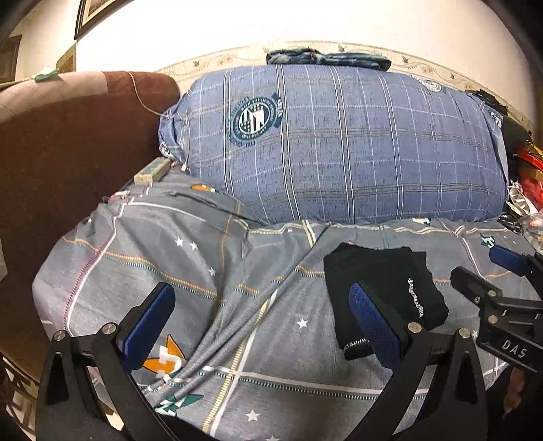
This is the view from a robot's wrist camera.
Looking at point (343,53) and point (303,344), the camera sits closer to point (303,344).
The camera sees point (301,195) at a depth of 53 cm.
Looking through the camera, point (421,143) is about 44 cm away.
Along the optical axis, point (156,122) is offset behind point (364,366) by 39 cm.
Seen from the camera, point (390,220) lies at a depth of 53 cm.
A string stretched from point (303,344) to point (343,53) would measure 89 cm.
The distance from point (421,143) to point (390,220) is 25 cm.
